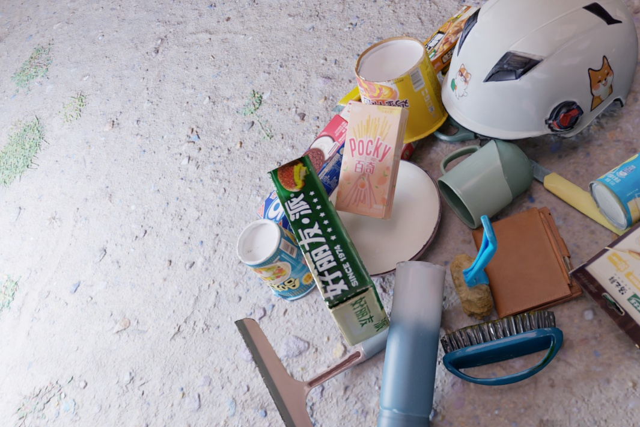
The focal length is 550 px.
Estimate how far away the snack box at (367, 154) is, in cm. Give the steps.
Edges: (380, 105), (362, 215)
Physical span parallel to the image plane ≈ 15.8 cm
Span in the image = √((380 − 362)² + (215 − 105)²) = 111 px
Depth = focal length × physical span ÷ span in the image = 550 × 15.8 ÷ 111 = 78.3 cm
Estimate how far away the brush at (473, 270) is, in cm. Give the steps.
Edges: (483, 215), (476, 319)
Physical span parallel to the image plane ≈ 11.5 cm
Span in the image = √((483 − 476)² + (319 − 215)²) = 104 px
Depth = focal length × physical span ÷ span in the image = 550 × 11.5 ÷ 104 = 60.8 cm
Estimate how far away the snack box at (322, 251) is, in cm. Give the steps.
Edges: (284, 164), (371, 337)
Physical span parallel to the image plane ≈ 25.2 cm
Span in the image = √((371 − 284)² + (337 − 164)²) = 194 px
Depth = focal length × physical span ÷ span in the image = 550 × 25.2 ÷ 194 = 71.4 cm
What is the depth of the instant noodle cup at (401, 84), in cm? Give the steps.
Edges: (378, 41), (419, 140)
Physical span parallel to the image plane ≈ 16.1 cm
Span in the image = √((419 − 378)² + (140 − 41)²) = 107 px
Depth = focal length × physical span ÷ span in the image = 550 × 16.1 ÷ 107 = 82.8 cm
